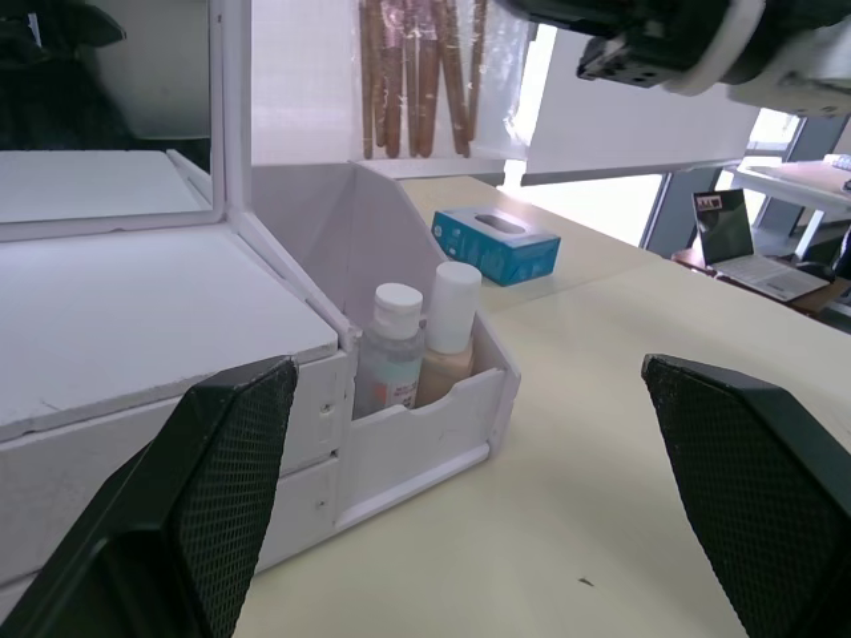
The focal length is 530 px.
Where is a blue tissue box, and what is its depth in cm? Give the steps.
Location: (495, 242)
Edge pixels: (432, 221), (552, 270)
Size in the image = sqrt((552 - 432)^2 + (270 - 221)^2) = 130 px
Actual size ≈ 14.5 cm
Distance = focal length * actual size / size in the image = 530 * 14.5 / 130 = 59.1 cm
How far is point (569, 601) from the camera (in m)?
0.242
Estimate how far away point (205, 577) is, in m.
0.063
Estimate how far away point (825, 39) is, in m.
0.204
